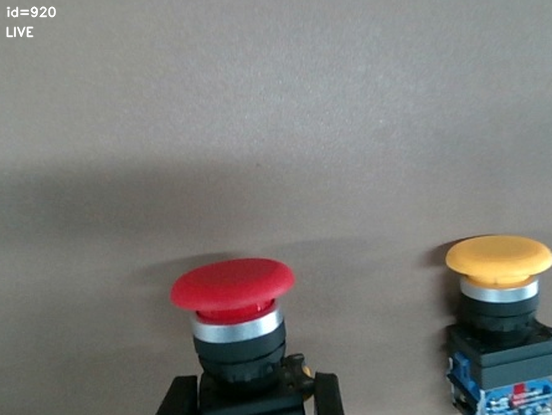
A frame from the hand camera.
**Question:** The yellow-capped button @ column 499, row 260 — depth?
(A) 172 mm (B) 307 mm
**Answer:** (A) 172 mm

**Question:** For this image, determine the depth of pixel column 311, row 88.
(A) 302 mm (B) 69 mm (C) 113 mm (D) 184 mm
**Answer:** (D) 184 mm

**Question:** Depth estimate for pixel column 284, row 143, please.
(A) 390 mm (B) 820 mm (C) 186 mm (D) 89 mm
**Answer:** (C) 186 mm

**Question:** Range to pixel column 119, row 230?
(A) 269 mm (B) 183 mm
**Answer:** (B) 183 mm

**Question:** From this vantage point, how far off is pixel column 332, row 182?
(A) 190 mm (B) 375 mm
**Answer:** (A) 190 mm

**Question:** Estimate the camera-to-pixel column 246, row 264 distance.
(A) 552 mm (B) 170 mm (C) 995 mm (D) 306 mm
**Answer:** (B) 170 mm

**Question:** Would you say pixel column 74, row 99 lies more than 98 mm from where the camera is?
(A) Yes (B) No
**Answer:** (A) Yes

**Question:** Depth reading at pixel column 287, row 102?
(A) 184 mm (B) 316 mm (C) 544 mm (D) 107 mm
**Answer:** (A) 184 mm

